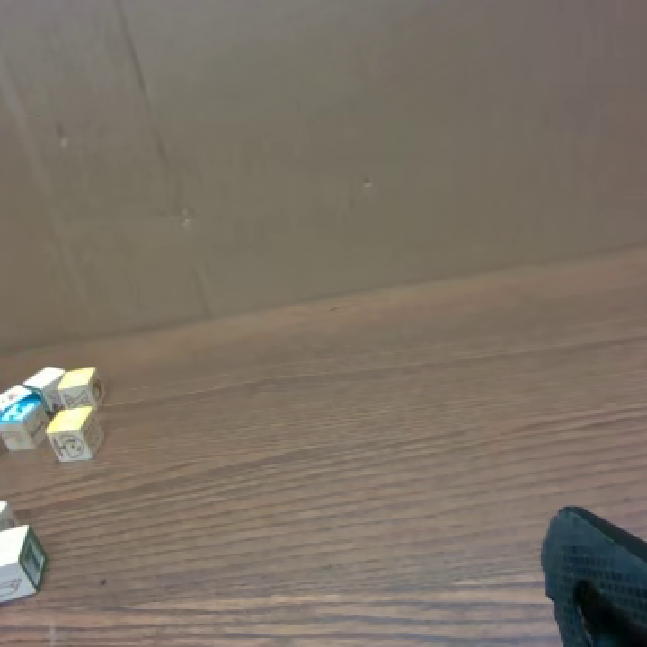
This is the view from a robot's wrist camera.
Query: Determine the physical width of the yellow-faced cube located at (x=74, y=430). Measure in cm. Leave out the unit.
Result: 4
